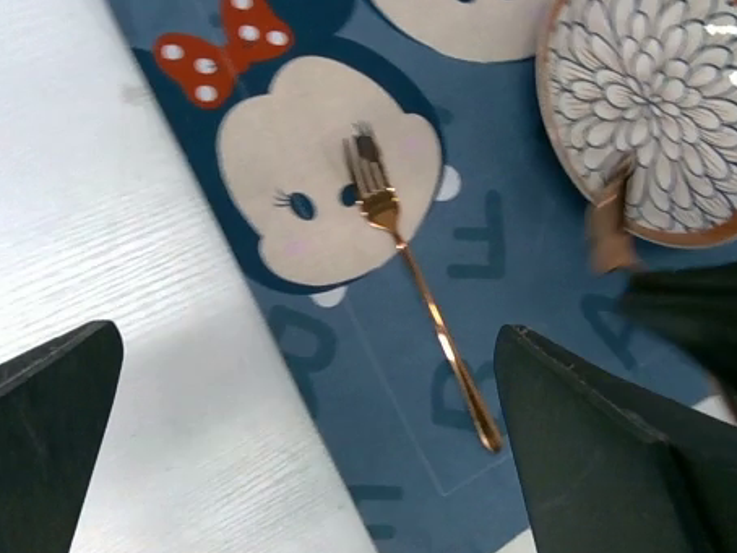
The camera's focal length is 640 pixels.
Input: From the TCP, which is closer: the flower-patterned plate at 668,65 or the fork at 375,195?
Output: fork
Input: Figure out whether the red polka-dot bow at 205,67 lies left or right of the hand.
Output: left
Input: Give the depth of the red polka-dot bow at 205,67 relative to the camera. Measure in mm.
Output: 365
